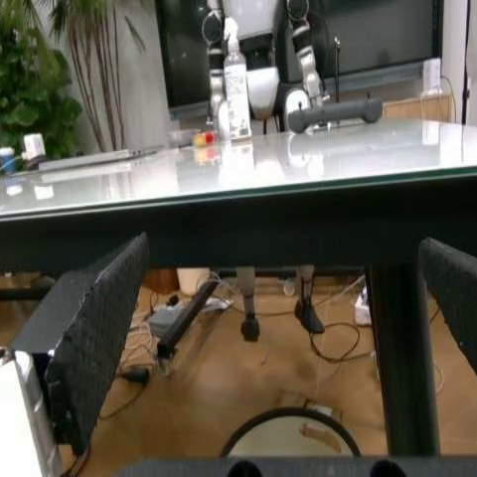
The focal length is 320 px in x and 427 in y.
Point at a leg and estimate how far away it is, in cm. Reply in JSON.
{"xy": [396, 285], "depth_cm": 24.9}
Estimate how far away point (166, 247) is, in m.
0.254
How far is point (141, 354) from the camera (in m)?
1.662
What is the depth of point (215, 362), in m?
1.533
